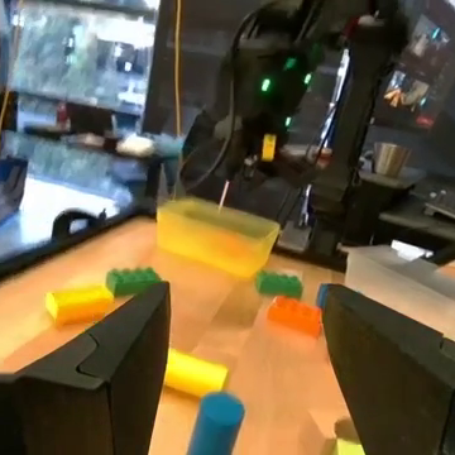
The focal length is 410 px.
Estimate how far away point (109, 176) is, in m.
3.450
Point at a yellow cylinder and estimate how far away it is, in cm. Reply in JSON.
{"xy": [194, 374], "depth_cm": 34.9}
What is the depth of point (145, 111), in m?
3.281
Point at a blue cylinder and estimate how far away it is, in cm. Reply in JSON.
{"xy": [219, 418], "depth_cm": 25.4}
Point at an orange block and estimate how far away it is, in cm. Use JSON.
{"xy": [290, 314], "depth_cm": 50.6}
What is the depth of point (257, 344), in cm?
45.8
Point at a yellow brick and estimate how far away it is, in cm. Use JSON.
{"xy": [76, 305], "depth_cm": 43.0}
